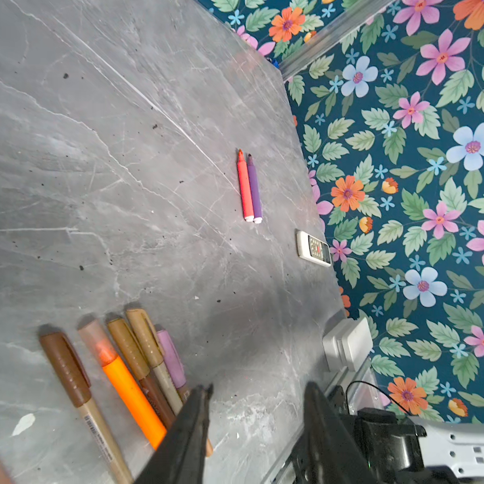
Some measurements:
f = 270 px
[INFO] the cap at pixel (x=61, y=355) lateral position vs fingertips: Left: 15.1 cm
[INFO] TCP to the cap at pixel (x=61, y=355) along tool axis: 8.6 cm
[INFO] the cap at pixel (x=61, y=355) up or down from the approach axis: Down
